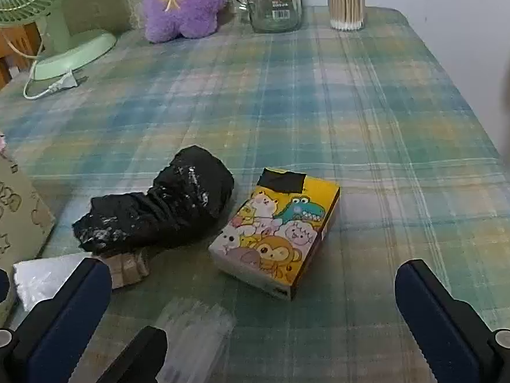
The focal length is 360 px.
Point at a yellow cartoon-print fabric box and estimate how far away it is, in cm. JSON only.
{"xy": [266, 246], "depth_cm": 18.8}
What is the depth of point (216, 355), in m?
0.147
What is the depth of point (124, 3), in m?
0.607
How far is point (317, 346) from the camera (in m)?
0.163
